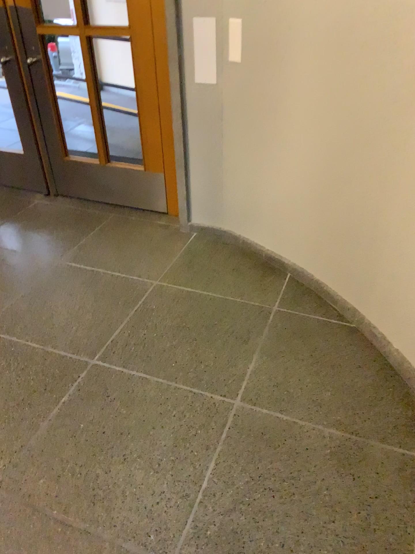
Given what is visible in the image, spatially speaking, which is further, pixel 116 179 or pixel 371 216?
pixel 116 179

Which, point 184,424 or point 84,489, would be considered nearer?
point 84,489

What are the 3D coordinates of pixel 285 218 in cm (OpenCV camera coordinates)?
(45, -30, 263)

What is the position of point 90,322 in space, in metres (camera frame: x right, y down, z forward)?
(-0.62, 0.28, 2.45)

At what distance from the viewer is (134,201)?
3.43 meters

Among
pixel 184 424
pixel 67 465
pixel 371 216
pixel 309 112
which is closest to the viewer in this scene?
pixel 67 465

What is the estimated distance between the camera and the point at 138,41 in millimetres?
2789

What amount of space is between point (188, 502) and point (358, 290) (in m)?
1.27

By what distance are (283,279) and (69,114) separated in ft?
8.33

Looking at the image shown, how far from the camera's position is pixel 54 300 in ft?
8.59

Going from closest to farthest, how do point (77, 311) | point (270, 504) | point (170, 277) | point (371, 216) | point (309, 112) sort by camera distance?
point (270, 504) → point (371, 216) → point (309, 112) → point (77, 311) → point (170, 277)

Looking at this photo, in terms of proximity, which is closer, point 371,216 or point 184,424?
point 184,424

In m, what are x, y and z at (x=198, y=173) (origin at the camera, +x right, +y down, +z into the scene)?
(-0.05, -0.63, 2.95)

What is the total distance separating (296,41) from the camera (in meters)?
2.13

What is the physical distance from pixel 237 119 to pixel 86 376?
162 centimetres

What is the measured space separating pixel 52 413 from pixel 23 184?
7.89ft

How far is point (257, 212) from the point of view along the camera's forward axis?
280 cm

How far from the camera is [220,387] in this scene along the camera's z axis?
207cm

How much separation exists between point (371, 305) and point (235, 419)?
2.85 ft

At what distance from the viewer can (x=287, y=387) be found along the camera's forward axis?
6.74 ft

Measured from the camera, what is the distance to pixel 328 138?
216cm

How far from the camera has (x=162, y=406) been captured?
1.99 m

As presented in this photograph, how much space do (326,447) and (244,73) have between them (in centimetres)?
188
